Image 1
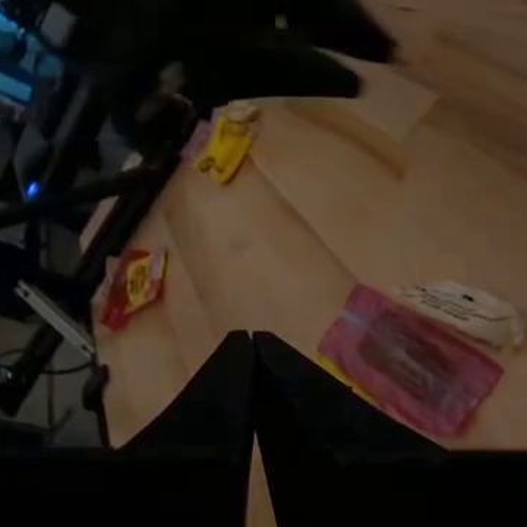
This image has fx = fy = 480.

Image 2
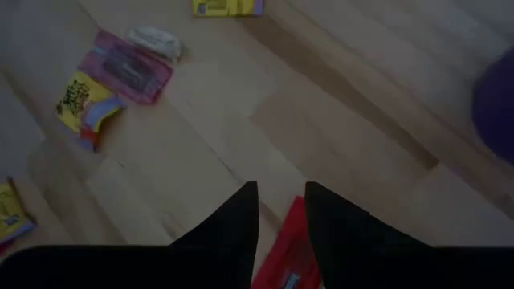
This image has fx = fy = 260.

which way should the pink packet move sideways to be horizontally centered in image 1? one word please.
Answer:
Left.
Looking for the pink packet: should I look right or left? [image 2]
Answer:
Left.
